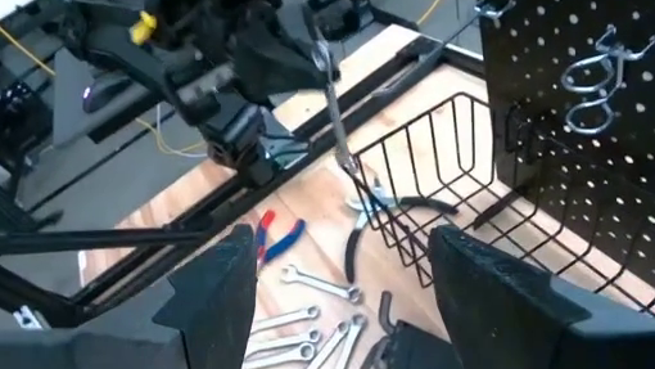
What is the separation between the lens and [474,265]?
83mm

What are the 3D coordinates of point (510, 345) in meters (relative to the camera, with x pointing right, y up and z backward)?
(0.031, -0.027, -0.073)

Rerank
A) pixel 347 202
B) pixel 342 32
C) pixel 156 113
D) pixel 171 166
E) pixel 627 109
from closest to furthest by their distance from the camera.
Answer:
pixel 627 109
pixel 342 32
pixel 347 202
pixel 171 166
pixel 156 113

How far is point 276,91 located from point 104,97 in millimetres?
679

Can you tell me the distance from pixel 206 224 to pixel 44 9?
241.0 cm

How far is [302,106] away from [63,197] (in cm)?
227.3

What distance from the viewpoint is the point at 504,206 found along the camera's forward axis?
0.499m

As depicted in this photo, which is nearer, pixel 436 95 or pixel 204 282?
pixel 204 282

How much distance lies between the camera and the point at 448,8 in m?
2.333

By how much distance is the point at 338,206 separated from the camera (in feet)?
1.970

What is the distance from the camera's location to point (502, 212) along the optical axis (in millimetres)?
502

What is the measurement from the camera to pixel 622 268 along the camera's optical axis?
398 millimetres

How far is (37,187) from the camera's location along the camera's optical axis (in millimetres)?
2626

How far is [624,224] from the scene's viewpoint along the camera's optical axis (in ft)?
1.179

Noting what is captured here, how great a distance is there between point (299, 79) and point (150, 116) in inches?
105.59

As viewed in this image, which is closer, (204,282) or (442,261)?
(204,282)

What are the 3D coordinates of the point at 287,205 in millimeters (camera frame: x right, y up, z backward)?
(-63, -31, -639)

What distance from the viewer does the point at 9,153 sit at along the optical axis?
286.9cm

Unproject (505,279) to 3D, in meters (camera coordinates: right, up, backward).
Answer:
(0.031, -0.017, -0.075)

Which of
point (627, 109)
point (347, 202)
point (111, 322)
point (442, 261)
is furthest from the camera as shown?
point (347, 202)

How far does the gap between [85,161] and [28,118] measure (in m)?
0.852

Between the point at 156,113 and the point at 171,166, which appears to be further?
the point at 156,113

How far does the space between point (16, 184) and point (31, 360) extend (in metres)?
3.370
